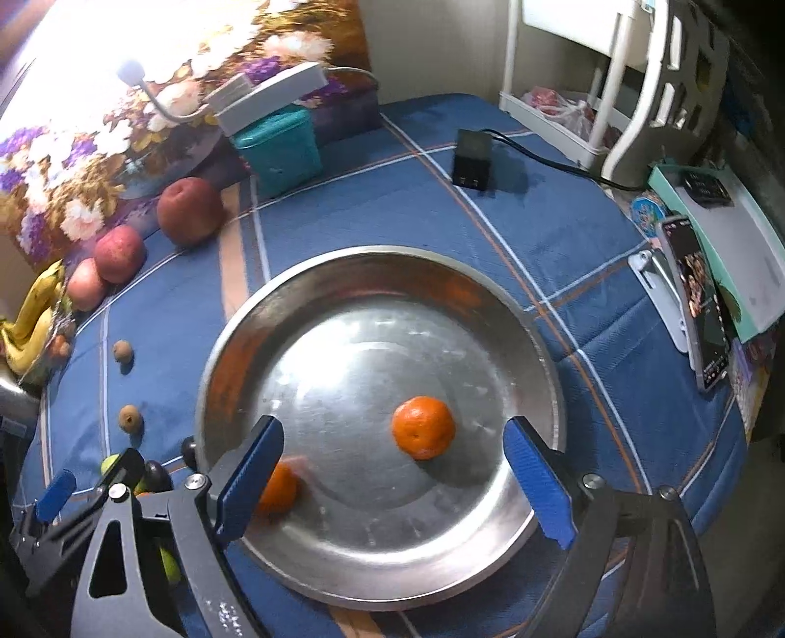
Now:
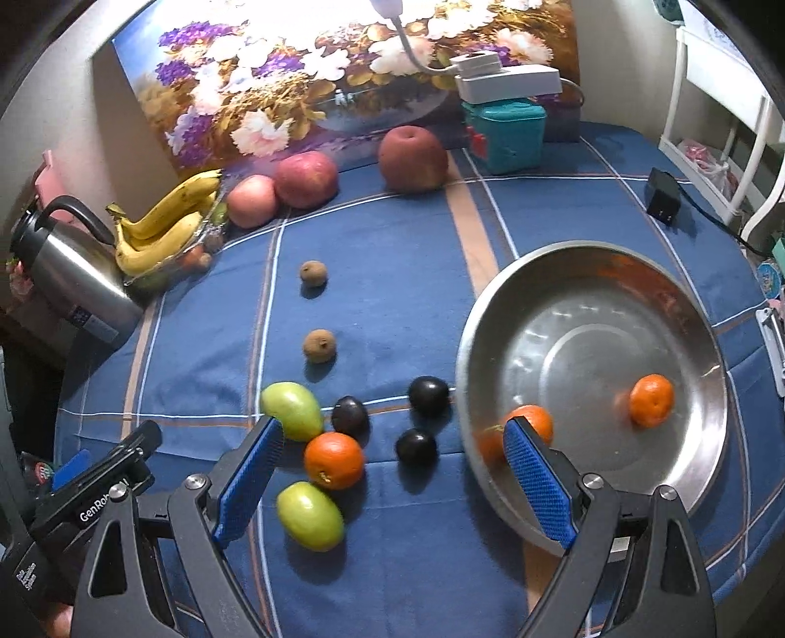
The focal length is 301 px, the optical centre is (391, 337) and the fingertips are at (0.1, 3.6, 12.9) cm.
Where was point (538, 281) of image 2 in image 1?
[281, 313]
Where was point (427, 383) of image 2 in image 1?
[189, 443]
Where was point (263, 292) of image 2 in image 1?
[100, 374]
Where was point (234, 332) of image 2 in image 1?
[90, 413]
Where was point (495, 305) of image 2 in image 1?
[229, 355]
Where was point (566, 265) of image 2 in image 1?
[314, 286]
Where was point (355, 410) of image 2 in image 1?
[155, 472]
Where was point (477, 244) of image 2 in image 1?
[236, 287]
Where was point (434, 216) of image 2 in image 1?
[208, 266]
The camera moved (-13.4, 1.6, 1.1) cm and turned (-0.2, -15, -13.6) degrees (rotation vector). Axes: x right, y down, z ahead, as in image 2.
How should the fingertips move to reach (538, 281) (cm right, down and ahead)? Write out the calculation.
Same point in image 1: (281, 313)
Lens distortion: too large to triangulate
Depth ≈ 21.0 cm
Right of the camera ≈ 11.4 cm
Down from the camera ≈ -4.3 cm
From the fingertips = (right, down, depth) − fingertips = (11.4, -4.3, 21.0) − (0.1, 3.6, 12.9) = (11.3, -7.9, 8.1) cm
Would the fingertips close on that exact spot? no
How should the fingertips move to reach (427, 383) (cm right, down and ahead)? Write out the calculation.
Same point in image 1: (189, 443)
Lens distortion: too large to triangulate
Depth ≈ 19.4 cm
Right of the camera = (x − centre x) × depth ÷ focal length = (427 − 391) × 19.4 ÷ 301 = 2.3 cm
Down from the camera = (y − centre y) × depth ÷ focal length = (383 − 337) × 19.4 ÷ 301 = 3.0 cm
From the fingertips = (right, down, depth) − fingertips = (2.3, 3.0, 19.4) − (0.1, 3.6, 12.9) = (2.2, -0.6, 6.5) cm
Would the fingertips close on that exact spot? no
